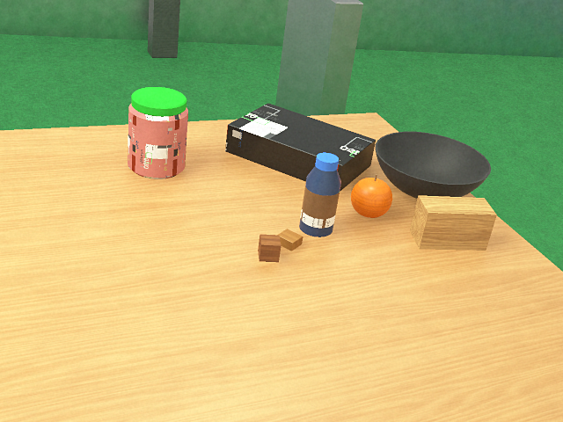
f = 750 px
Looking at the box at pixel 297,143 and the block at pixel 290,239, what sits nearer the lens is the block.
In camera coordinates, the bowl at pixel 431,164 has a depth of 125.0 cm.
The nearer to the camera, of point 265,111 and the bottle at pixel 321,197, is the bottle at pixel 321,197.
